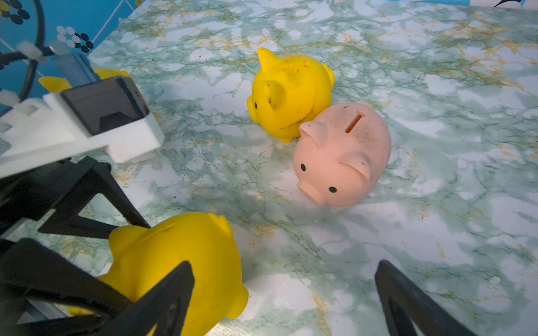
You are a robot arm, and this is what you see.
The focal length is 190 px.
Operator: Q: lateral offset of the pink pig @ <342, 149> from the end effector's fingertips.
Robot: Right 0.06 meters.
Operator: Give the up/down error between the gripper's forward axis and the pink pig @ <342, 149>, measured in the wrist camera view.
Robot: Up 0.02 meters.
Operator: how far till the fingertips are even with the pink pig @ <342, 149>
Robot: 0.10 meters.
